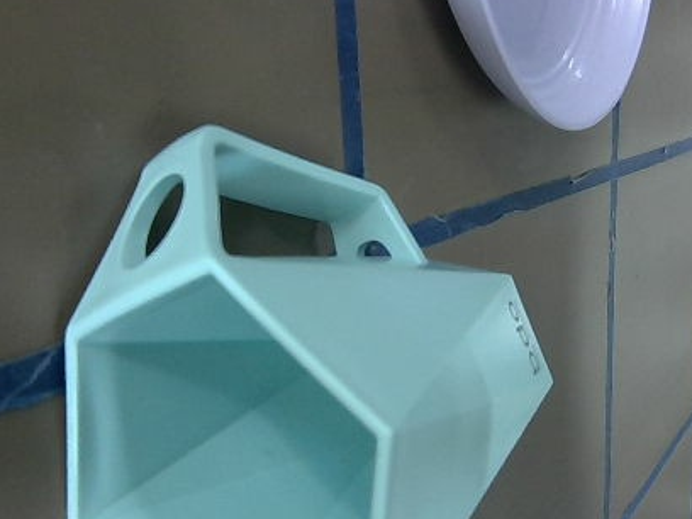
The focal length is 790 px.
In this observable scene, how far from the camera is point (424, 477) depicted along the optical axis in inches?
5.56

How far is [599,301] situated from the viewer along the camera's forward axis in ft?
1.420

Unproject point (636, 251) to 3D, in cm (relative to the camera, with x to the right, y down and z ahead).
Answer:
(18.2, -0.5, 48.1)

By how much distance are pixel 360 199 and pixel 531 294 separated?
16.7cm

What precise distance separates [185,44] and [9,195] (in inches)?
2.18

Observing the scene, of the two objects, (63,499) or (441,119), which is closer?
(63,499)

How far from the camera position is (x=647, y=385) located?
53.1cm

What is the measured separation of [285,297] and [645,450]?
1.565ft

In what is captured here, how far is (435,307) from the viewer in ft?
0.567

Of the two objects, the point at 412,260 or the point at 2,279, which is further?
the point at 412,260

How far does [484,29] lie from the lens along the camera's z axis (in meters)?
0.247

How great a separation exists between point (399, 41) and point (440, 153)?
0.146 feet

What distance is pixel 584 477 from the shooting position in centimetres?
43.8

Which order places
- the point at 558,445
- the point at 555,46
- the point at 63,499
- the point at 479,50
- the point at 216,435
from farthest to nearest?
the point at 558,445 → the point at 555,46 → the point at 479,50 → the point at 216,435 → the point at 63,499

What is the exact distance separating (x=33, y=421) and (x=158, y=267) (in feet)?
0.143

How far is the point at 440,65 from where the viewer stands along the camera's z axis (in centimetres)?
27.4

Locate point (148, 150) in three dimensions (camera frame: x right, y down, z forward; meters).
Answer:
(-0.044, -0.024, 0.180)

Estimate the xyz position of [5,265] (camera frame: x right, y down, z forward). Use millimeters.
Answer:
(-64, 1, 155)

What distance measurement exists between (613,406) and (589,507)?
2.49 inches

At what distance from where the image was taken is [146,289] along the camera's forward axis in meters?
0.149

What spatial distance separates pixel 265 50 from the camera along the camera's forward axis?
207 mm

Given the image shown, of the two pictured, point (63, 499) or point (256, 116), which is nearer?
point (63, 499)

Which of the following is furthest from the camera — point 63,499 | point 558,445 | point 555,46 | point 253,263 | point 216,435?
point 558,445
